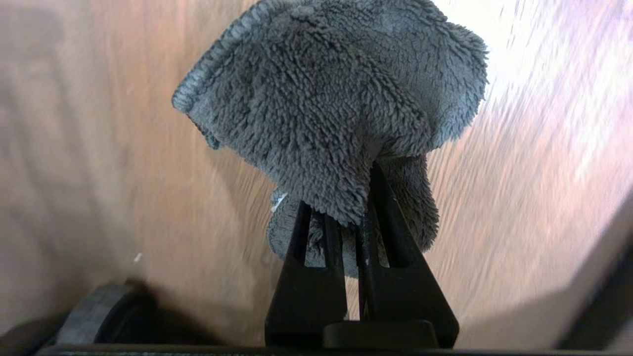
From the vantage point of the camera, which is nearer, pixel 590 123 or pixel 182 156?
pixel 590 123

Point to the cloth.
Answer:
(337, 109)

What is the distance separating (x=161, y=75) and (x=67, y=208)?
0.277 m

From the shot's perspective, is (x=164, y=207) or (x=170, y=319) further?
(x=170, y=319)

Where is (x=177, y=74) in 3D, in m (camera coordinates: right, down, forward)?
(-0.155, -0.113, 0.362)

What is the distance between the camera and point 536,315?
431 mm

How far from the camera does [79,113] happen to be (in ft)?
1.321

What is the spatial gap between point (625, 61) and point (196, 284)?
593 millimetres

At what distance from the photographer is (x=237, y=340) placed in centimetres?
54.8

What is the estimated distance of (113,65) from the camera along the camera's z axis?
0.369 metres

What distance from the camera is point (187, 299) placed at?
518mm

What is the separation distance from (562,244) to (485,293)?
11.4 cm

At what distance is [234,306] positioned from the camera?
1.667 ft

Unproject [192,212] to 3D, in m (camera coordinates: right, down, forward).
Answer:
(-0.170, 0.054, 0.441)

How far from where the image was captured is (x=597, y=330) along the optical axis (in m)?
0.373

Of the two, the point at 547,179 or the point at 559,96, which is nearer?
the point at 559,96

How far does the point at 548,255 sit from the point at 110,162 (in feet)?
1.906

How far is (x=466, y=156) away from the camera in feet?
1.157
